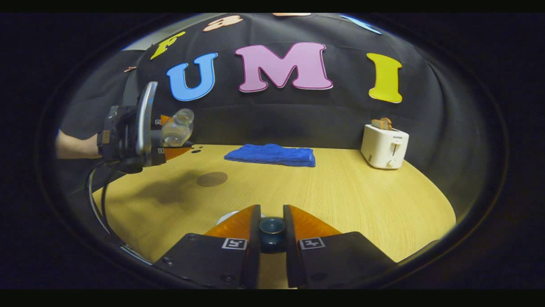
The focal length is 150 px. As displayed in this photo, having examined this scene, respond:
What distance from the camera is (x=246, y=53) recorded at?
0.505 metres

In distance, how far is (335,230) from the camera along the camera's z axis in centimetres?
8.4

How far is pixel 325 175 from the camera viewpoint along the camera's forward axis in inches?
17.15

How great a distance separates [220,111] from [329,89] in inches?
19.99

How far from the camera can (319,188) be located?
0.374 meters

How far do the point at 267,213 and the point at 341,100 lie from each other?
1.846ft

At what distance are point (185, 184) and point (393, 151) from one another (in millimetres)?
729

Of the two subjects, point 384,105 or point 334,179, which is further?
point 384,105

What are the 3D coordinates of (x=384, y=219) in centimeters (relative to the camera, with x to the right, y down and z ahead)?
(24.9, 16.5, 21.4)

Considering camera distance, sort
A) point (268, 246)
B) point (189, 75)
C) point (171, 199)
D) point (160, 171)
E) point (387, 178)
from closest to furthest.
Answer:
point (268, 246), point (171, 199), point (387, 178), point (160, 171), point (189, 75)

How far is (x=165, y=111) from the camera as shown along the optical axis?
0.650 meters

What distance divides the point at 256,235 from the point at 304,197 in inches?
10.95

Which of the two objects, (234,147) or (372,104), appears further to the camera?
(234,147)

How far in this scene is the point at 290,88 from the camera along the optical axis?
0.544 metres

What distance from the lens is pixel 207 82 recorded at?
21.92 inches

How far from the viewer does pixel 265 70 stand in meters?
0.523

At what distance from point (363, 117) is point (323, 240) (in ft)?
2.165

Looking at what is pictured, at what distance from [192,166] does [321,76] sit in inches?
26.83

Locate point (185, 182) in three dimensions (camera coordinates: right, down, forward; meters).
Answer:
(-0.289, 0.108, 0.405)

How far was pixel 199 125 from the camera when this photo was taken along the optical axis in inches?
27.18

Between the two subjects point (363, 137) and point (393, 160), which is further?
point (363, 137)

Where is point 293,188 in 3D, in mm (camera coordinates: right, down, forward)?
(58, 108, 381)

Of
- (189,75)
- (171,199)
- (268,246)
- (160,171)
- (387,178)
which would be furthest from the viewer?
(189,75)
